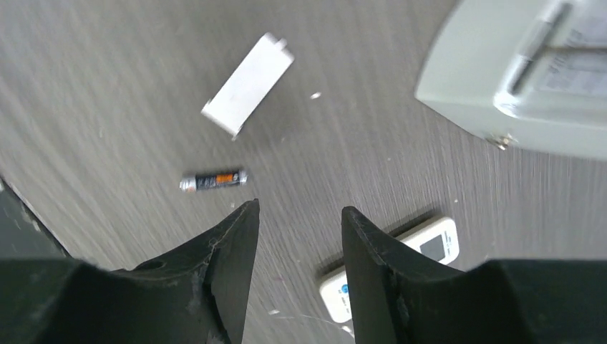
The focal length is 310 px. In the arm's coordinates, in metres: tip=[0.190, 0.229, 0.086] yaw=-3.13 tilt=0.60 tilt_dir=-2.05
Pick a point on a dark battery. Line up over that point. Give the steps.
Dark battery: at (195, 183)
Going straight down, the gripper lands at: (267, 160)
Gap right in the image ≈ -0.050 m
Gap up in the image ≈ -0.011 m
Image right, in the arm's axes = (cos(yaw), sin(yaw)) = (cos(-3.13), sin(-3.13)) = (-1.000, -0.012)
Image up, in the arm's axes = (-sin(yaw), cos(yaw)) = (0.012, -1.000)
Move = gap right * image right + gap up * image up = -0.050 * (-1.000, -0.012) + (-0.011) * (0.012, -1.000) = (0.050, 0.012) m
New position = tip + move = (0.190, 0.229) + (0.050, 0.012) = (0.240, 0.241) m
Length of the move = sqrt(0.050^2 + 0.012^2) = 0.051 m
Lined up before moving (within 0.02 m)? 0.051 >= 0.02, so no
